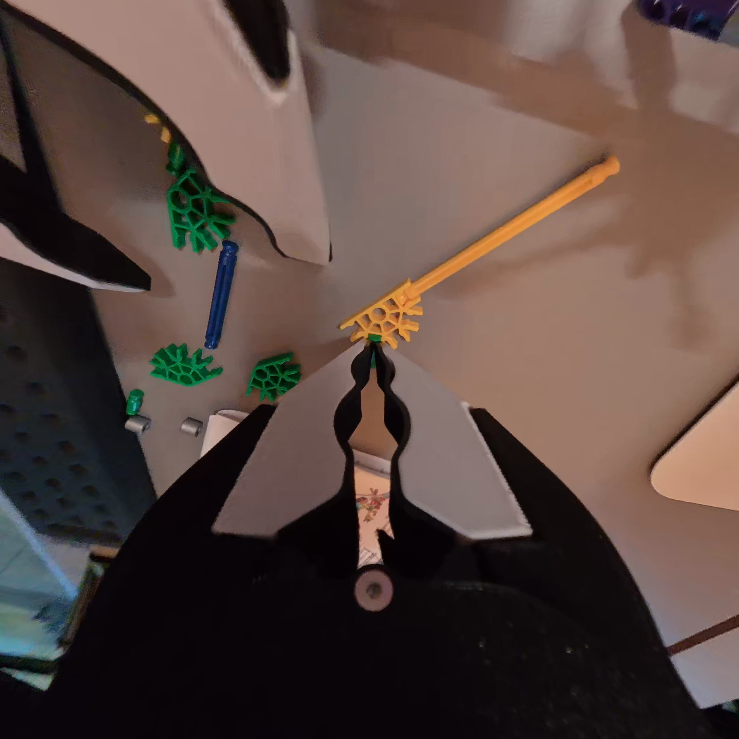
Which is farther from the spot the photo was taken from, point (380, 449) or point (366, 47)?
Point (380, 449)
Is point (56, 487) less than 10 centimetres out from the lens?
No
Is the camera more than 6 centimetres away from point (457, 237)?
Yes
need distance point (568, 478) to point (366, 47)
A rough figure will do. Don't use digits.
Twenty-three centimetres
Point (568, 478) is how far from the camera? A rough figure will do. Don't use digits.
Twenty centimetres
How far off is point (652, 58) from whoever took this picture? A rough figure will do. Don't use digits.
Ten centimetres
Depth of point (29, 556) from the viewer? A rough figure will do. Don't use digits.
Two hundred sixteen centimetres
